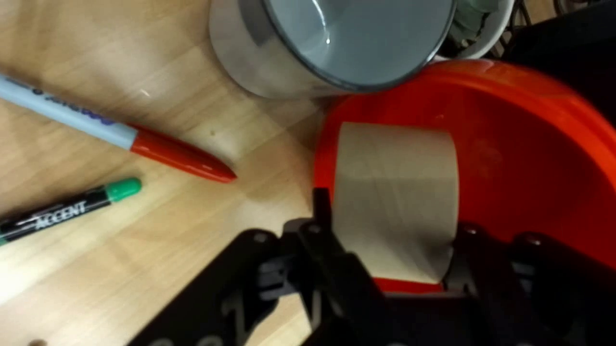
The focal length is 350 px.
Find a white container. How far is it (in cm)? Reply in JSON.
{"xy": [496, 29], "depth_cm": 20.2}
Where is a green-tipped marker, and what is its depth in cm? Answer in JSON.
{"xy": [72, 211], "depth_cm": 15.9}
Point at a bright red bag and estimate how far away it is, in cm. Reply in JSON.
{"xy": [520, 144], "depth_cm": 17.7}
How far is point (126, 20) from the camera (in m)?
0.170
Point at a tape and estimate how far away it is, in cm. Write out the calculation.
Location: (395, 197)
Opposite edges: (388, 279), (403, 127)
Span in pixels = √((403 − 388)² + (279 − 127)²) = 153 px
True span ≈ 5.9 cm
Distance from the camera = focal length × true span / span in pixels = 350 × 5.9 / 153 = 13.5 cm
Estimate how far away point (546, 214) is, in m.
0.183
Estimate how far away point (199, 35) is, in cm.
18.3
